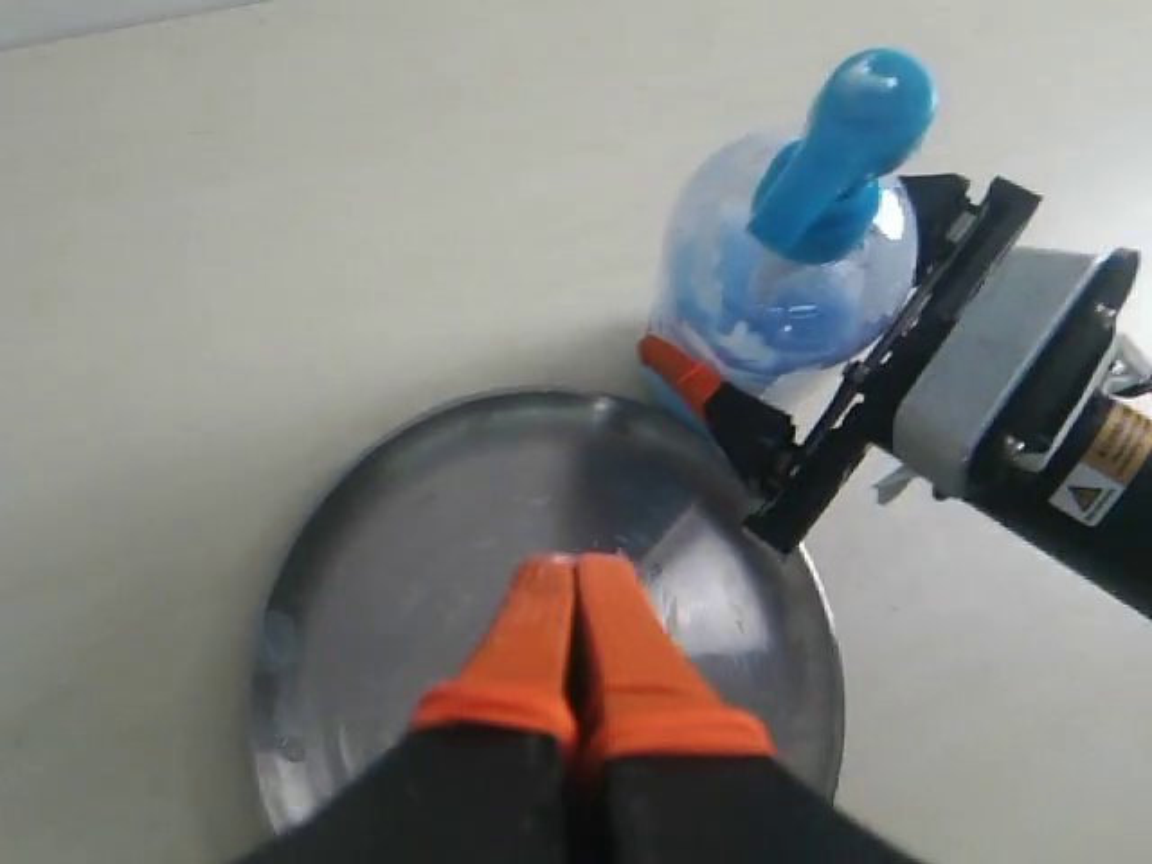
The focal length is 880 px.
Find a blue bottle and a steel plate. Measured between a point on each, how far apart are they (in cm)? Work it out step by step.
Blue bottle: pixel (789, 242), depth ≈ 26.7 cm
Steel plate: pixel (398, 571), depth ≈ 39.4 cm
Gap in the image plane ≈ 18.9 cm
Depth gap = 39.4 − 26.7 = 12.7 cm
Straight-line distance = √(gap in the image plane² + depth gap²) = √(18.9² + 12.7²) = 22.8 cm
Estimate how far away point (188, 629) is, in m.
0.374
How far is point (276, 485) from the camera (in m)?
0.404
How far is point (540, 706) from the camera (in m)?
0.080
